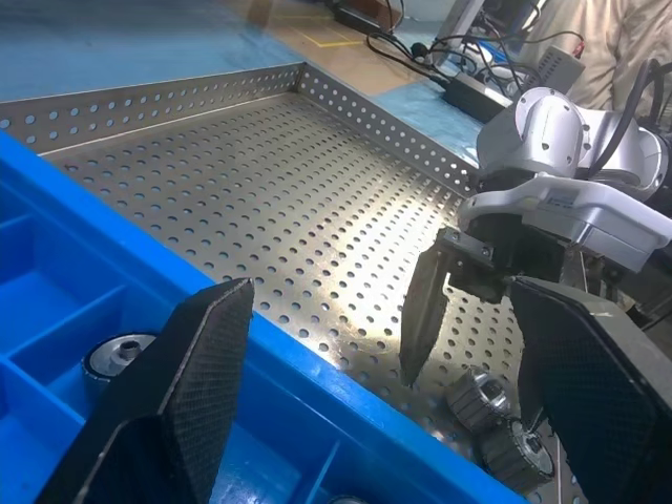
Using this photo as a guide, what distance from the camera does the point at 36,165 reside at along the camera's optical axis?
17.5cm

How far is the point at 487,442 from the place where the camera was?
0.741 feet

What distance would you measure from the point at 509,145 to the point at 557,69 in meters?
0.995

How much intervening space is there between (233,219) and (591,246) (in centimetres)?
22.1

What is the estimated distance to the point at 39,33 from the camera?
0.371 m

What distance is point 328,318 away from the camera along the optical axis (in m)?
0.262

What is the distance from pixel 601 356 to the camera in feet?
0.222

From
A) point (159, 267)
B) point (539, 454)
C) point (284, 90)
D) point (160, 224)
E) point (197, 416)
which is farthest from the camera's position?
point (284, 90)

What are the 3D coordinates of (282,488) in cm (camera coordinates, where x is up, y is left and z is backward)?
(-9.8, 2.3, -17.1)

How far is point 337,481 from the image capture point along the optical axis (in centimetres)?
17.1

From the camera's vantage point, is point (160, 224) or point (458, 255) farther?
point (160, 224)

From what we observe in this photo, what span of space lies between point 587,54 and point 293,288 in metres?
1.326

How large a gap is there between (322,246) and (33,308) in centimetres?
18.7

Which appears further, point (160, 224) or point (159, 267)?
point (160, 224)

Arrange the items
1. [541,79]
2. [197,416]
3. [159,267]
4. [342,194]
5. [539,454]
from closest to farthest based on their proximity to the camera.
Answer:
[197,416] → [159,267] → [539,454] → [342,194] → [541,79]

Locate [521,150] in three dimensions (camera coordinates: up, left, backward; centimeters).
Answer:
(6.3, -11.0, -24.3)

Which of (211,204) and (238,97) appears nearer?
(211,204)

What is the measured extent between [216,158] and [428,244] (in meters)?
0.204

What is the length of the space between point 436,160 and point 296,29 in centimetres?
45.2

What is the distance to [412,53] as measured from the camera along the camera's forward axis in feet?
3.211

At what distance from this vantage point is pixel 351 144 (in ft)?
1.584

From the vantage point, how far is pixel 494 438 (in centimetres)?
22.4

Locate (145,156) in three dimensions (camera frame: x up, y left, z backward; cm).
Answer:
(7.5, 14.4, -30.8)
